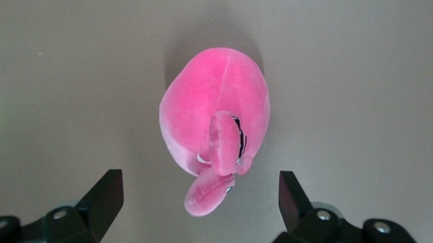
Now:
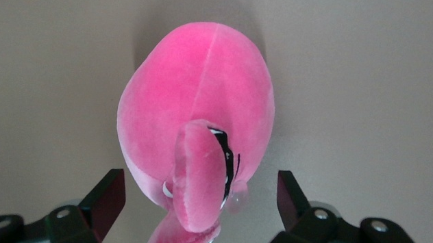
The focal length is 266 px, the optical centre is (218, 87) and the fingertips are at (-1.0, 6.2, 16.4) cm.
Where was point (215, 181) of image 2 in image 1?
[235, 143]
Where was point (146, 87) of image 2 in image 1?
[184, 92]
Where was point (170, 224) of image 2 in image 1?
[203, 177]
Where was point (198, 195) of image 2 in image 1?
[226, 149]
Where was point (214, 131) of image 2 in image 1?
[233, 117]
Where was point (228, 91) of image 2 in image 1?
[239, 94]
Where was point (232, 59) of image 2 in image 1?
[241, 74]
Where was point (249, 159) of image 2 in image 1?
[253, 140]
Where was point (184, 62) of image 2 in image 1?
[209, 76]
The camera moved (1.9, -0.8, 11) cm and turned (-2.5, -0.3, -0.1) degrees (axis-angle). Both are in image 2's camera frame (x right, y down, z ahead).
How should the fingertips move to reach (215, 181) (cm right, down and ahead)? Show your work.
In image 1: (235, 143)
Lens distortion: small
With the camera's turn undone = (235, 143) rotated by (2.5, 0.3, 0.1) degrees = (236, 131)
Parallax in y = 131 - 181 = -50 px
Pixels from centre = 131 - 87 = 44 px
Depth = (focal length × move down - pixels from centre × move ahead) / parallax = (266 × (-0.8) - 44 × 11) / (-50) = (-212.8 - 484) / (-50) = -696.8 / (-50) = 13.9 cm
Right of the camera = (x - centre x) × depth / focal length = (215 - 218) × 13.9 / 266 = -0.2 cm
Down from the camera = (y - centre y) × depth / focal length = (181 - 87) × 13.9 / 266 = 4.9 cm
Offset = (right, down, depth) - fingertips = (-0.2, 4.9, 13.9) - (-1.0, 6.2, 16.4) = (0.8, -1.3, -2.5) cm
Between the fingers? maybe
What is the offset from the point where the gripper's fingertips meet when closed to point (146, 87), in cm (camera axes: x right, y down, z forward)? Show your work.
In image 1: (184, 92)
Lens distortion: small
With the camera's turn undone = (184, 92) rotated by (2.5, 0.3, 0.1) degrees = (185, 80)
Parallax in x = 185 - 146 = 39 px
Pixels from centre = 185 - 218 = -33 px
Depth = (focal length × move right - pixels from centre × move ahead) / parallax = (266 × 1.9 - (-33) × 11) / 39 = (505.4 - (-363)) / 39 = 868.4 / 39 = 22.3 cm
Right of the camera = (x - centre x) × depth / focal length = (146 - 218) × 22.3 / 266 = -6.0 cm
Down from the camera = (y - centre y) × depth / focal length = (87 - 87) × 22.3 / 266 = 0.0 cm
Offset = (right, down, depth) - fingertips = (-6.0, 0.0, 22.3) - (-1.0, 6.2, 16.4) = (-5.0, -6.2, 5.9) cm
Between the fingers? no
